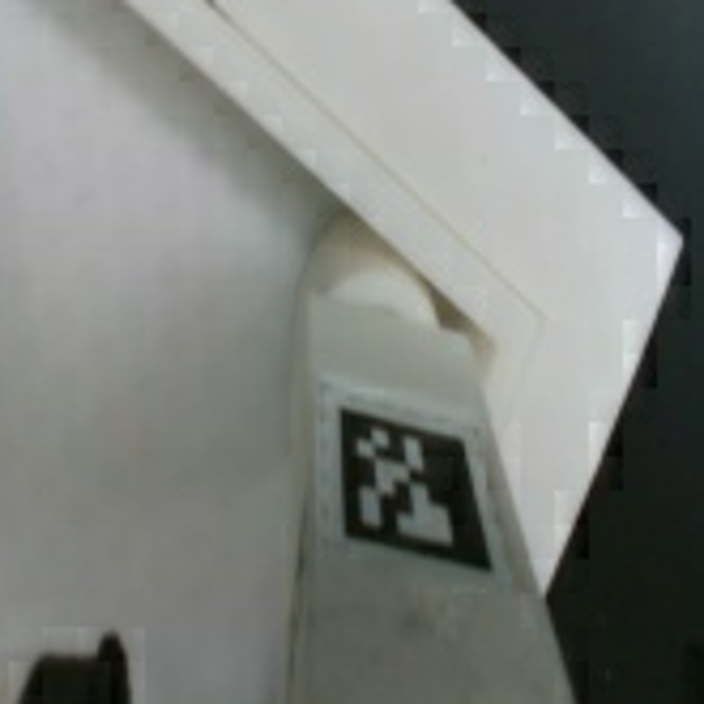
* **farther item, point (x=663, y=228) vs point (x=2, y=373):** point (x=2, y=373)
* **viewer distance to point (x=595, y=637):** 7.3 inches
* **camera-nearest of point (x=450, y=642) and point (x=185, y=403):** point (x=450, y=642)
